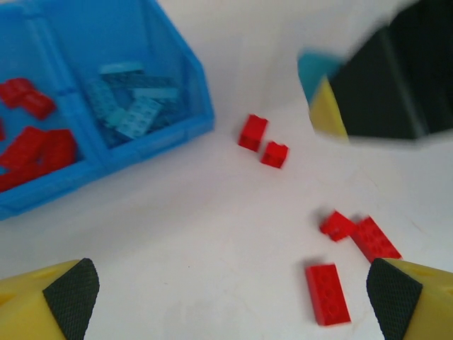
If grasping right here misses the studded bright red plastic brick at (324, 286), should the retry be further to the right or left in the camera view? Right.
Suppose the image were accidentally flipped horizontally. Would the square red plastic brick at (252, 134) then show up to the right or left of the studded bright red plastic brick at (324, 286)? Right.
